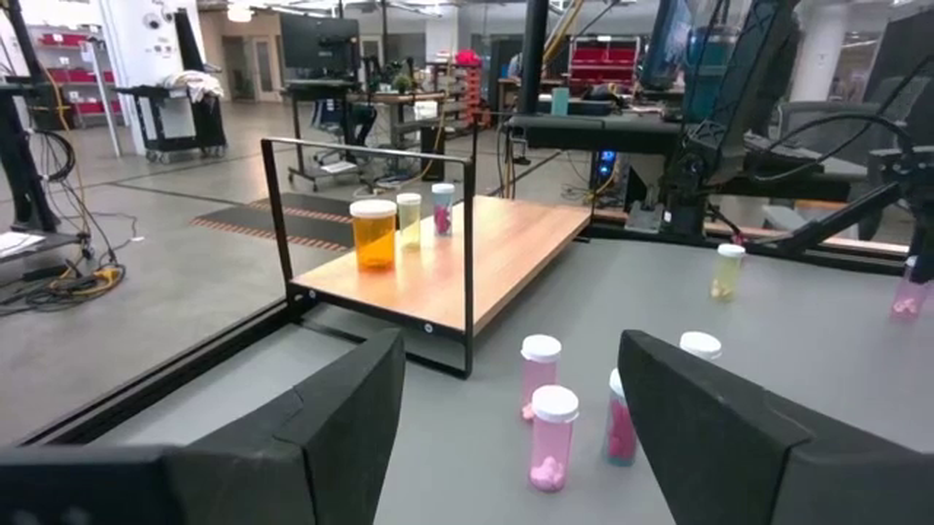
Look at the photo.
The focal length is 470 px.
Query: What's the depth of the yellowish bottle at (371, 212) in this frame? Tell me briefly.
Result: 473 millimetres.
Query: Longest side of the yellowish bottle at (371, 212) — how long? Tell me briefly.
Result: I make the yellowish bottle at (371, 212) about 72 millimetres.
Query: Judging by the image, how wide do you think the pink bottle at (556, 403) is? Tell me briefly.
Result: I'd say 22 millimetres.
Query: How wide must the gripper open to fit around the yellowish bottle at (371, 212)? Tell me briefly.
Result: It measures about 41 millimetres.
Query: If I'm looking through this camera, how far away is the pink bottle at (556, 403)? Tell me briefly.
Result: The depth is 270 millimetres.
